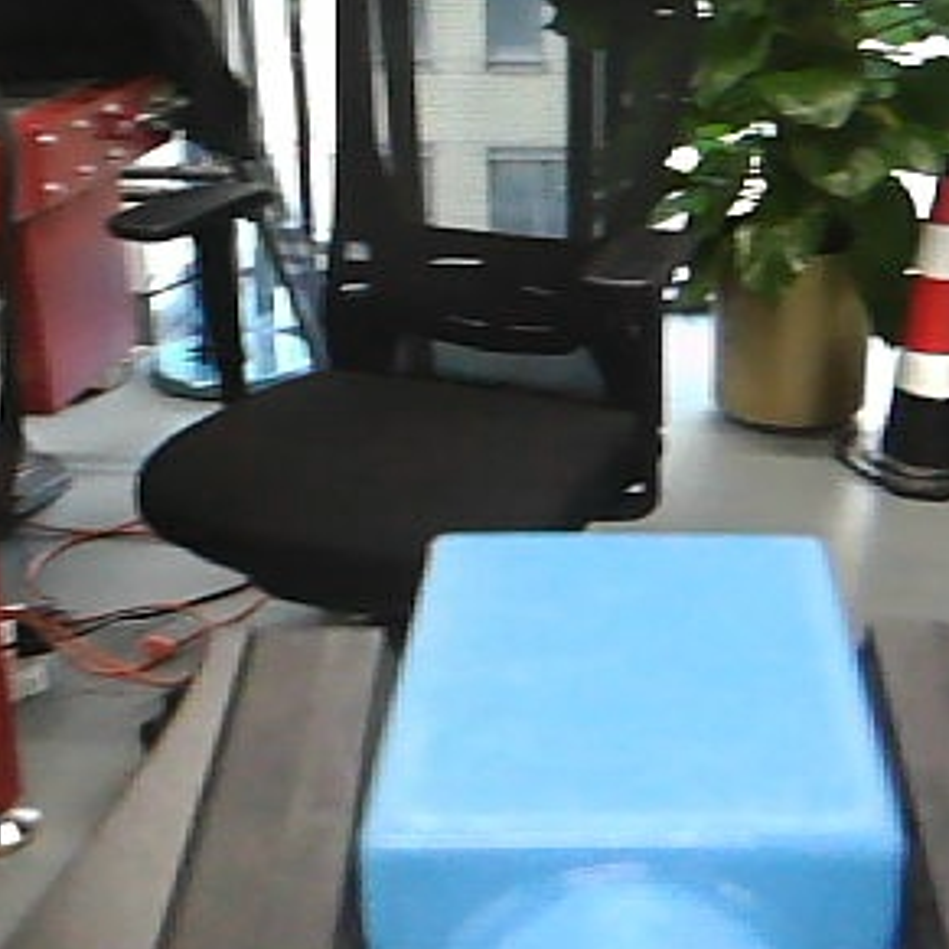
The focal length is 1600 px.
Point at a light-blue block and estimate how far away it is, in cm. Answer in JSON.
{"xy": [631, 839], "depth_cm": 8.6}
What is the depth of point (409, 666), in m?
0.101
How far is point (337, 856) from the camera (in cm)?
9.4
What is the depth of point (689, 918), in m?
0.084
